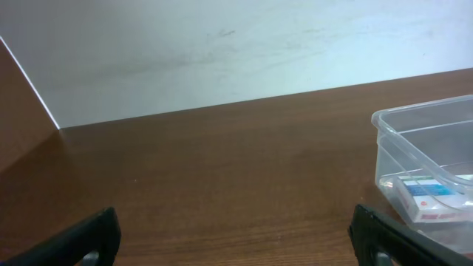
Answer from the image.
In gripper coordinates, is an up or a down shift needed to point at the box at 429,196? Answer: Down
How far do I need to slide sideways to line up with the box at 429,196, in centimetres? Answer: Right: 19.2 centimeters
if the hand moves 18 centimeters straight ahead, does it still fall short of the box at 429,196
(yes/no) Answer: No
